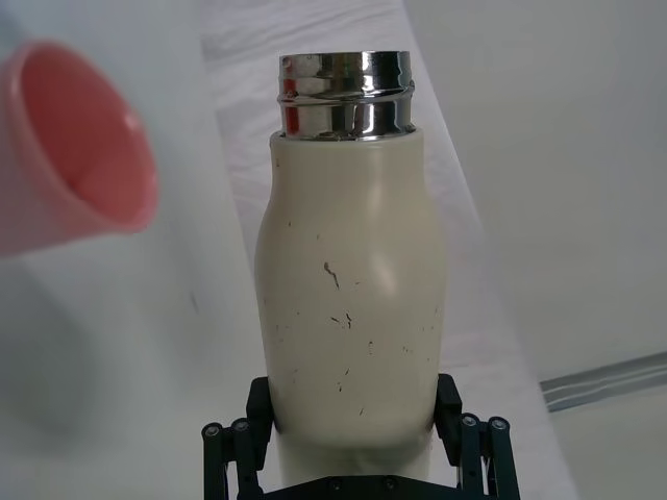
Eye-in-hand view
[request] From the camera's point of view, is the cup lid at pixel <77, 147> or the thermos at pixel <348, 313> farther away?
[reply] cup lid
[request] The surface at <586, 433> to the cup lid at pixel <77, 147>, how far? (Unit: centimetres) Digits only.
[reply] 83
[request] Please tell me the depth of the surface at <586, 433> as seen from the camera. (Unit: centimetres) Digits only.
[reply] 70
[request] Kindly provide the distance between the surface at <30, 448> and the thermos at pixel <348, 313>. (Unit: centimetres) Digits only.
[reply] 16
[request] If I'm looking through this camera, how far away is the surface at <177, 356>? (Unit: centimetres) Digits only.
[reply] 31
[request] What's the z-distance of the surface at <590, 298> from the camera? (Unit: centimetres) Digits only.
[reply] 72
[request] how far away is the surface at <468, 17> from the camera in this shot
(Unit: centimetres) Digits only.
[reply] 72
